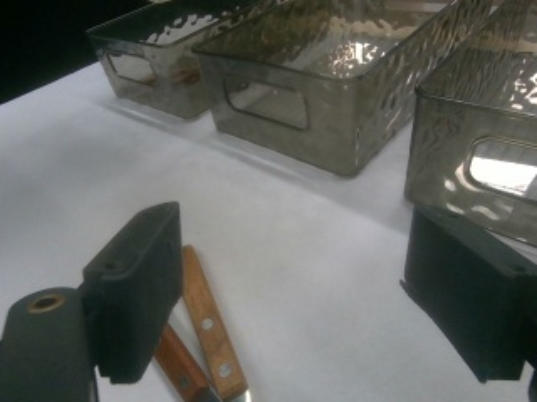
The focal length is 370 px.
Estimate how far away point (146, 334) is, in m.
0.073
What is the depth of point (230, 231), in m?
0.245
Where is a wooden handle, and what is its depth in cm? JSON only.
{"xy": [225, 369], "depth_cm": 16.4}
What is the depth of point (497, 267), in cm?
6.9
